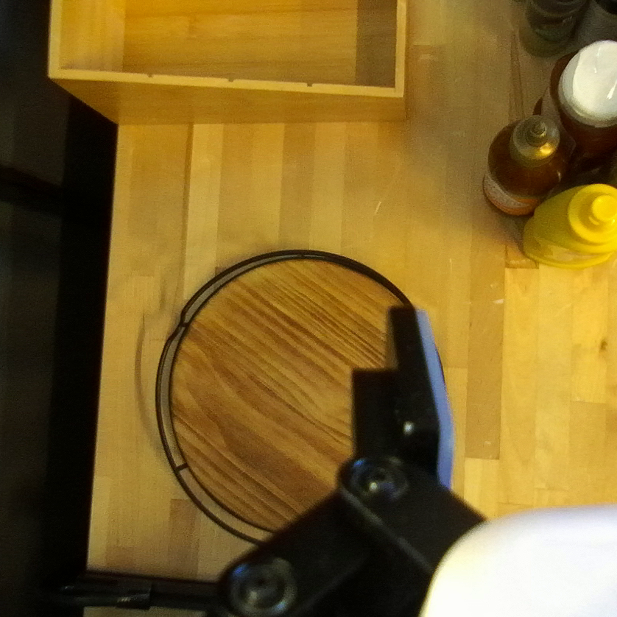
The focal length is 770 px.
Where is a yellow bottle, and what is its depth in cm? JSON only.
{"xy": [582, 224], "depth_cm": 51.7}
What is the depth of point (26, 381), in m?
0.849
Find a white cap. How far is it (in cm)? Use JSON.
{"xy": [606, 76], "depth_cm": 51.1}
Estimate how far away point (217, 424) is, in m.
0.655
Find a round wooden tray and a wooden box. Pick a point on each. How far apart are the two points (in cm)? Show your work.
Round wooden tray: at (282, 327), depth ≈ 65.4 cm
Wooden box: at (228, 15), depth ≈ 70.1 cm
Offset in the image plane ≈ 28.5 cm
Depth offset = 70.1 - 65.4 = 4.7 cm
Distance = sqrt(offset in the image plane^2 + depth offset^2) = sqrt(28.5^2 + 4.7^2) = 28.9 cm
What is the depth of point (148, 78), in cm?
59.3
